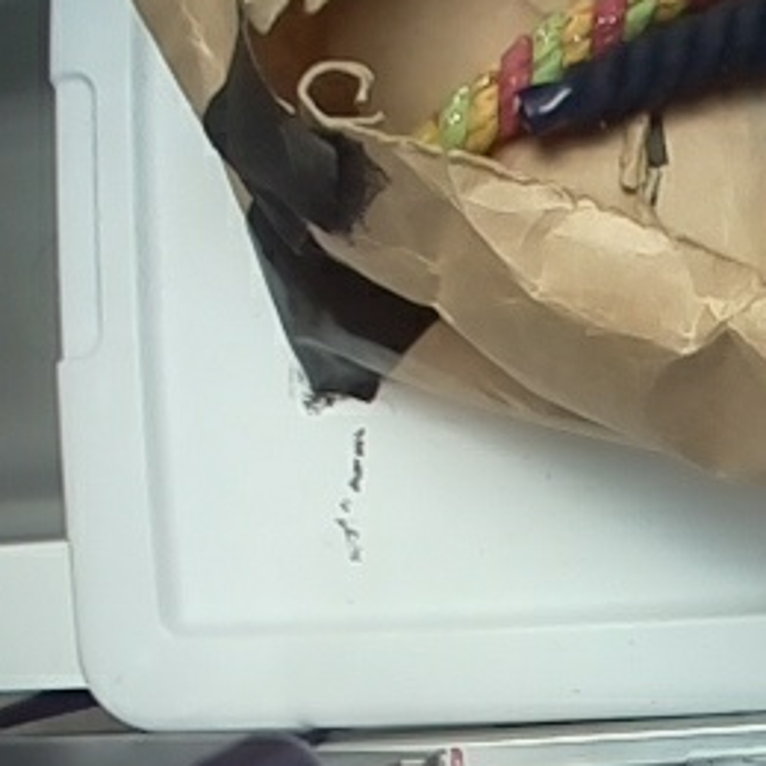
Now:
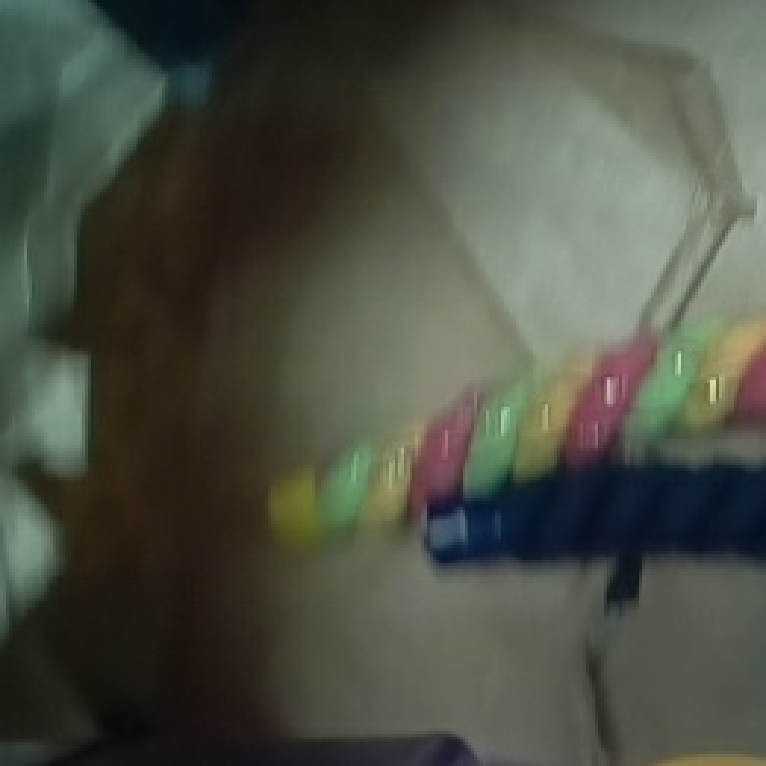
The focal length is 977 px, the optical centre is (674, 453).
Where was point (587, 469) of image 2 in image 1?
[610, 46]
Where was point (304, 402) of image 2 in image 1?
[409, 95]
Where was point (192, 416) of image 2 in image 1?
hidden
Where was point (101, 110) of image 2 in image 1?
out of view
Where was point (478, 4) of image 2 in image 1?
out of view
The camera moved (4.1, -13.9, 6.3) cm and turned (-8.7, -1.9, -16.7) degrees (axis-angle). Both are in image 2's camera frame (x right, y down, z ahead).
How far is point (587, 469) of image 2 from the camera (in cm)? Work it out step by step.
In image 1: (610, 46)
Lens distortion: small
Corrected for the turn = (610, 46) rotated by (8.7, 1.9, 16.7) degrees = (790, -136)
Parallax in y = -136 − 469 = -605 px
Pixels from centre = -136 − 453 = -589 px
Depth = (focal length × move down − pixels from centre × move ahead) / parallax = (977 × (-13.9) − (-589) × 6.3) / (-605) = (-13580.3 − (-3710.7)) / (-605) = -9869.6 / (-605) = 16.3 cm
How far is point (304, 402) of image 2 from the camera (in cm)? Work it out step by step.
In image 1: (409, 95)
Lens distortion: small
Corrected for the turn = (409, 95) rotated by (8.7, 1.9, 16.7) degrees = (568, -142)
Parallax in y = -142 − 402 = -544 px
Pixels from centre = -142 − 453 = -595 px
Depth = (focal length × move down − pixels from centre × move ahead) / parallax = (977 × (-13.9) − (-595) × 6.3) / (-544) = (-13580.3 − (-3748.5)) / (-544) = -9831.8 / (-544) = 18.1 cm
